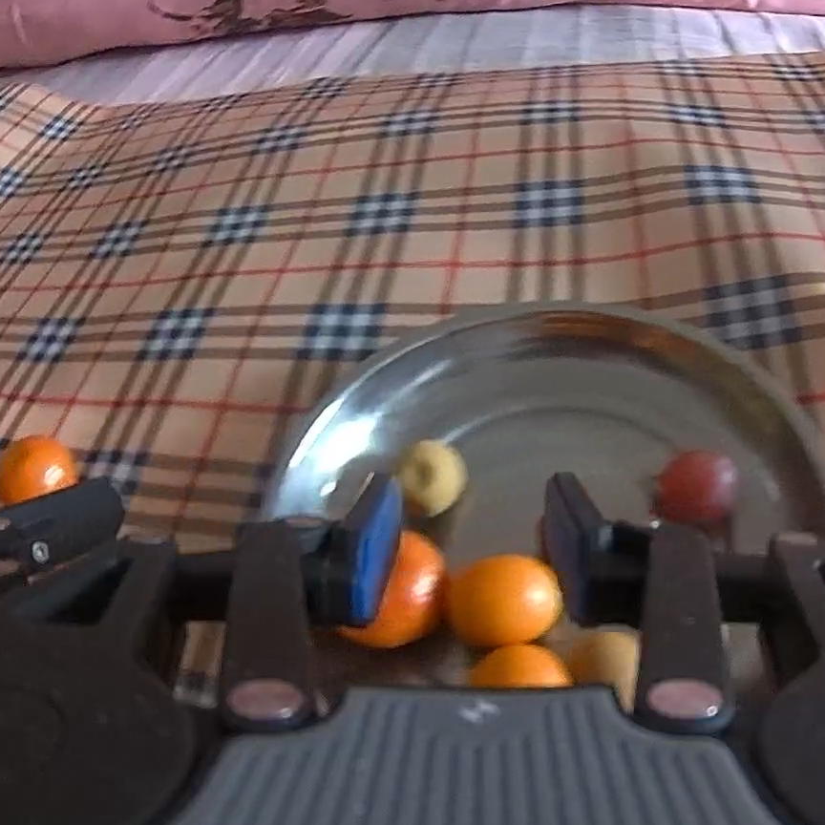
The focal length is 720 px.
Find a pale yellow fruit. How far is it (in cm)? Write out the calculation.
Position in the image: (432, 474)
Edges: (417, 443), (448, 510)
Size in the image = √((448 - 417)² + (510 - 443)²) = 74 px
True size ≈ 2.8 cm
Depth = focal length × true size / size in the image = 720 × 2.8 / 74 = 27.2 cm
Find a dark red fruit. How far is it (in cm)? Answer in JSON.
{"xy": [699, 483], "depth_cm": 24.7}
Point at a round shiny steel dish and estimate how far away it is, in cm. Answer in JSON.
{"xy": [769, 391], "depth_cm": 26.6}
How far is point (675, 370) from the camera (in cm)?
29.3
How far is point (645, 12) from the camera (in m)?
0.689
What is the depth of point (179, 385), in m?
0.338
